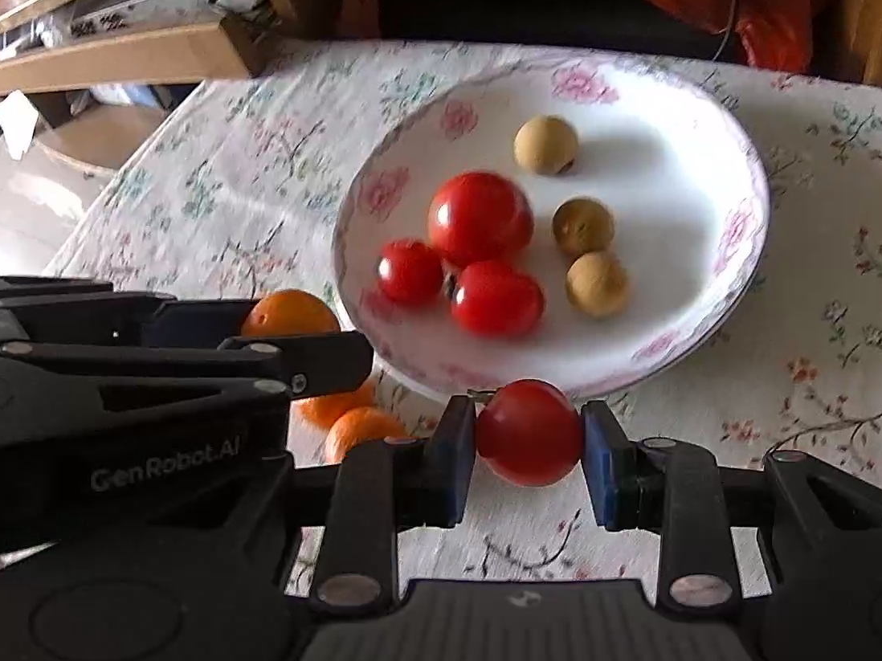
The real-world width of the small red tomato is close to 2.6 cm.
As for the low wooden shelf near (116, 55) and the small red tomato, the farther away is the low wooden shelf.
